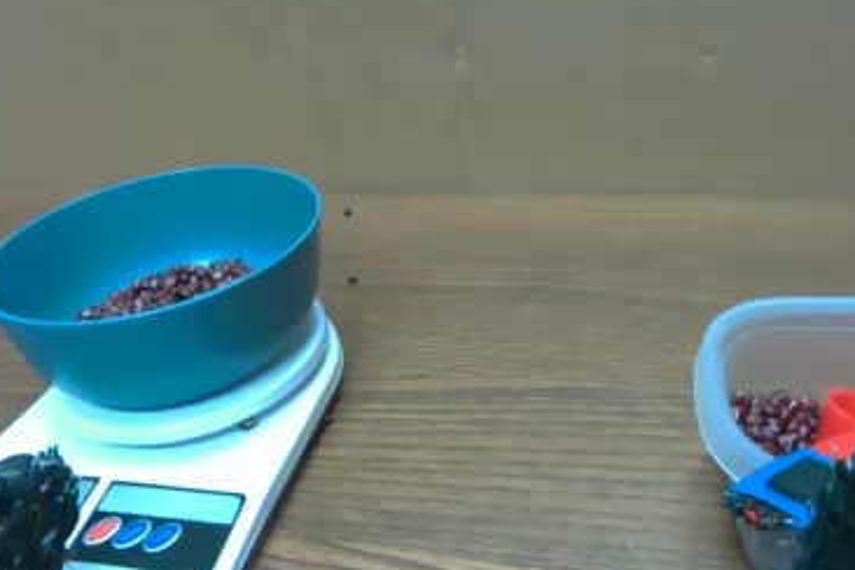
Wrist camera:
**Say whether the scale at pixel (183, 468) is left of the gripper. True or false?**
true

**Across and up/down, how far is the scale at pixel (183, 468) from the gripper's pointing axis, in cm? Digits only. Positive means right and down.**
-12.1, 17.3

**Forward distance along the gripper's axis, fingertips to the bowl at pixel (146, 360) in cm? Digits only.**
19.6

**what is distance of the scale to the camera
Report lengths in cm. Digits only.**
34.0

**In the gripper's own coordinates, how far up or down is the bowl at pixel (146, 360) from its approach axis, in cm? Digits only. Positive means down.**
11.8

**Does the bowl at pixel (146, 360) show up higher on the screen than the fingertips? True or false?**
true

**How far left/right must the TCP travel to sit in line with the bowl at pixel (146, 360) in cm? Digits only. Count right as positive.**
-13.1

